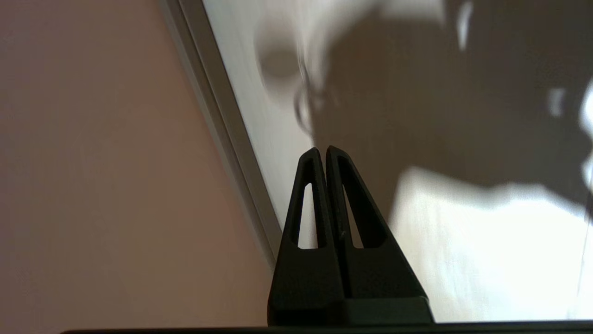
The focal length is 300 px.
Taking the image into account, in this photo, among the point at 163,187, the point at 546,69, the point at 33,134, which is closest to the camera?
the point at 546,69

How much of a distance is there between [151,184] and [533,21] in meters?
0.325

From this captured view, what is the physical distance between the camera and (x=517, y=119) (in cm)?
19.9

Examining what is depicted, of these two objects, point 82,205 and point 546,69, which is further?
point 82,205

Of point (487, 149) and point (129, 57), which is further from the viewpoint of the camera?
point (129, 57)

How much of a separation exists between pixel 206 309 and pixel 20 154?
0.791ft

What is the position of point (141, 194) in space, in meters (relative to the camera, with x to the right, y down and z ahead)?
(-0.151, 0.022, 0.296)

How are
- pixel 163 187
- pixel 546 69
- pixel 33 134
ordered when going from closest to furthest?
pixel 546 69 → pixel 33 134 → pixel 163 187

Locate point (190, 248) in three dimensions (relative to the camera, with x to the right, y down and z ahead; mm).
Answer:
(-118, 86, 339)

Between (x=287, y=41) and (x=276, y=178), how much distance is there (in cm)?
16.9

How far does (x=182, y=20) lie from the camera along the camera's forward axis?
315mm

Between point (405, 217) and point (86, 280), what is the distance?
291 mm

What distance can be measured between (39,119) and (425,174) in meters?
0.312

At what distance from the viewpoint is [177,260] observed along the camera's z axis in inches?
12.90

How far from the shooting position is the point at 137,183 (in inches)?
11.53

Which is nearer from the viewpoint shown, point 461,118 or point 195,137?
point 461,118

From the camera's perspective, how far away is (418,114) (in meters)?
0.237

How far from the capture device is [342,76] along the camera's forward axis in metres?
0.262

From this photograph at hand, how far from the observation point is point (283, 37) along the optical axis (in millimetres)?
280

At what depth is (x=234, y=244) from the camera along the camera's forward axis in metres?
0.386

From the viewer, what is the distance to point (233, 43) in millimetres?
325

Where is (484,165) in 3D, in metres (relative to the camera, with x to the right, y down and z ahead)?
(0.140, -0.004, 0.225)

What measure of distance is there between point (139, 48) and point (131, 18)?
0.026m
